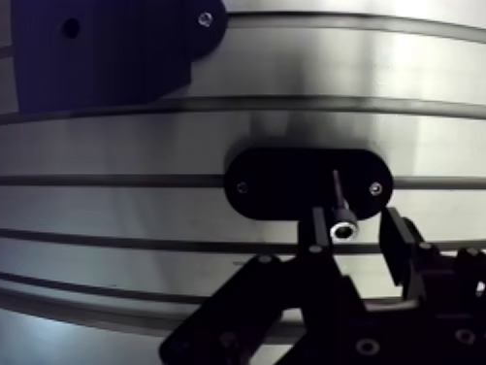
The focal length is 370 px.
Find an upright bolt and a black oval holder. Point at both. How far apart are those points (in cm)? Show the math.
Upright bolt: at (342, 230), depth ~ 19.0 cm
Black oval holder: at (272, 184), depth ~ 22.4 cm
Difference in the image plane ~ 4.5 cm
Depth difference = 22.4 - 19.0 = 3.4 cm
Distance = sqrt(difference in the image plane**2 + depth difference**2) = sqrt(4.5**2 + 3.4**2) = 5.6 cm
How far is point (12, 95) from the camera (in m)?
0.211
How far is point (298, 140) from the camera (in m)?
0.225
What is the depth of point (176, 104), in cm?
22.0
